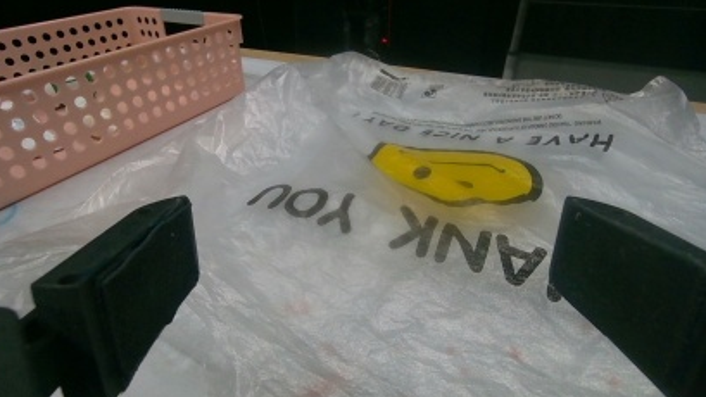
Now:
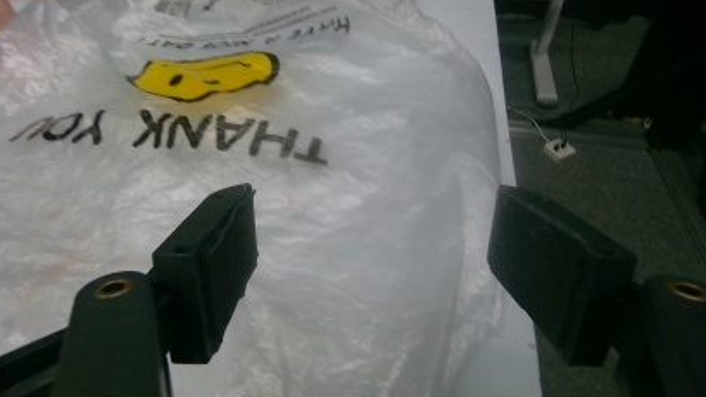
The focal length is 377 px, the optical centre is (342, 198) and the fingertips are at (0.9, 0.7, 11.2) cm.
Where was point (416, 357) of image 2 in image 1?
out of view
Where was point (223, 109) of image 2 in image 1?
[501, 227]
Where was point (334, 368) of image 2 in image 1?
out of view
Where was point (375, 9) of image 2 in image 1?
[655, 133]
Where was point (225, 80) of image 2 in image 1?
[481, 185]
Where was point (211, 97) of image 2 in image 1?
[476, 206]
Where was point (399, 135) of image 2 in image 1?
out of view
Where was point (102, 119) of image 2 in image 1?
[352, 205]
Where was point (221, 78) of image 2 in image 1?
[475, 181]
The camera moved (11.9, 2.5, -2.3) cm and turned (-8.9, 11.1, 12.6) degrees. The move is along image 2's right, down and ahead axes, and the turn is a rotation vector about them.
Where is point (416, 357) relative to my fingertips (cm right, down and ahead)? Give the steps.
In image 1: out of view, so can't triangulate
Depth by eye ≈ 13.8 cm
Right of the camera = (x - centre x) · depth / focal length = (416 - 342) · 13.8 / 377 = 2.7 cm
Down from the camera = (y - centre y) · depth / focal length = (357 - 198) · 13.8 / 377 = 5.8 cm
From the fingertips = (right, down, depth) - fingertips = (2.7, 5.8, 13.8) - (0.9, 0.7, 11.2) = (1.8, 5.1, 2.6) cm
Is that point where the fingertips would close? no
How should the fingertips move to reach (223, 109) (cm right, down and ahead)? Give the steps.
In image 1: (501, 227)
Lens distortion: small
With the camera's turn undone = (501, 227) rotated by (8.9, -11.1, -12.6) degrees = (418, 143)
Disparity in x = 418 - 223 = 195 px
Pixels from centre = 418 - 342 = 76 px
Depth = (focal length · move right - pixels from centre · move ahead) / disparity = (377 · 11.9 - 76 · (-2.3)) / 195 = (4486.3 - (-174.8)) / 195 = 4661.1 / 195 = 23.9 cm
Right of the camera = (x - centre x) · depth / focal length = (223 - 342) · 23.9 / 377 = -7.5 cm
Down from the camera = (y - centre y) · depth / focal length = (109 - 198) · 23.9 / 377 = -5.6 cm
From the fingertips = (right, down, depth) - fingertips = (-7.5, -5.6, 23.9) - (0.9, 0.7, 11.2) = (-8.4, -6.3, 12.7) cm
Is that point where the fingertips would close? no
